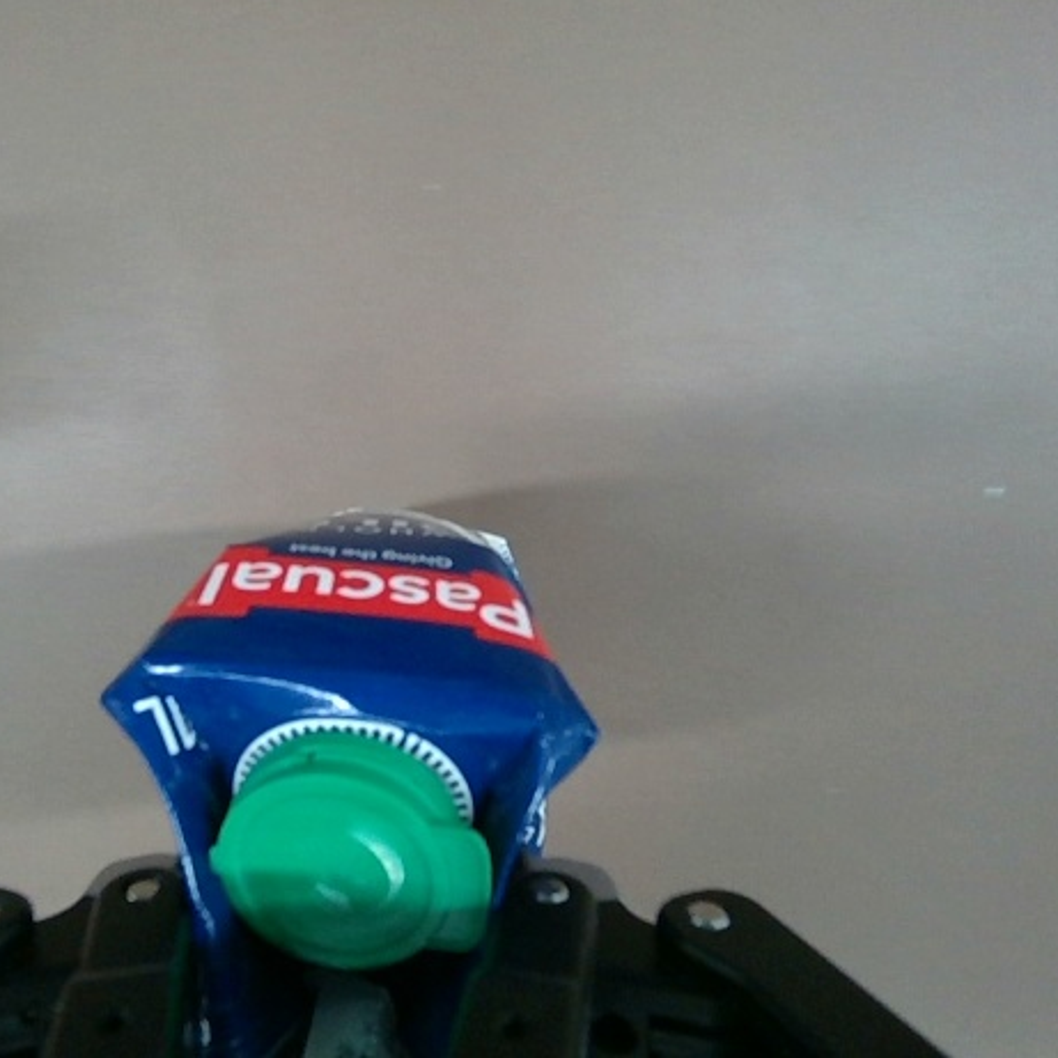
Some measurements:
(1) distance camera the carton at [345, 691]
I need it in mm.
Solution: About 113 millimeters.
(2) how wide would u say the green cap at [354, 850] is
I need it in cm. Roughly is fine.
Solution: Around 3 centimeters, I'd say.
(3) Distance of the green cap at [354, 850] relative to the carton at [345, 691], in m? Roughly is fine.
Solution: ~0.02 meters
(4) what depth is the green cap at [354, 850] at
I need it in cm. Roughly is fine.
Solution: The camera is 11 centimeters from the green cap at [354, 850].
